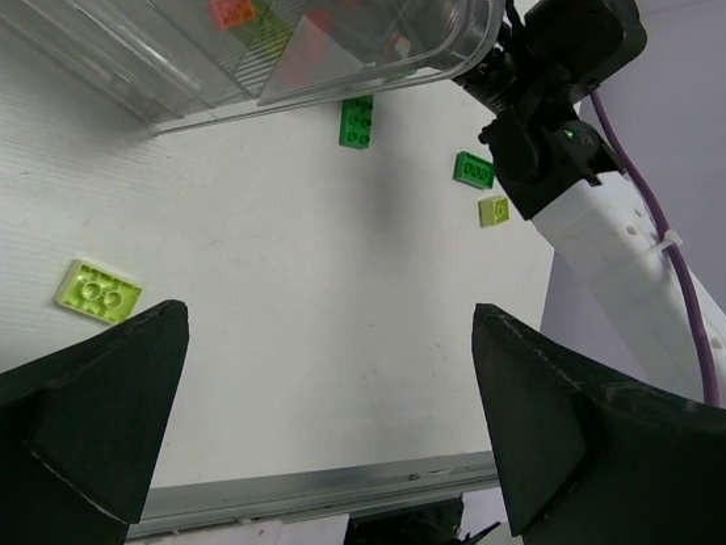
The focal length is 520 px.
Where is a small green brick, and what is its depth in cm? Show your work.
Position in the image: (91, 290)
Endpoints: (63, 280), (132, 309)
Span in the image = √((132 - 63)² + (309 - 280)²) = 75 px
True span ≈ 5.0 cm
Depth = focal length × true span / span in the image = 520 × 5.0 / 75 = 34.7 cm
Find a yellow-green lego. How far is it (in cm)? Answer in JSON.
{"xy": [494, 210], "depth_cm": 64.4}
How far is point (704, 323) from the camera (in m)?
0.33
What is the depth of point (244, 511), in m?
0.48
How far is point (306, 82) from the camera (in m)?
0.26
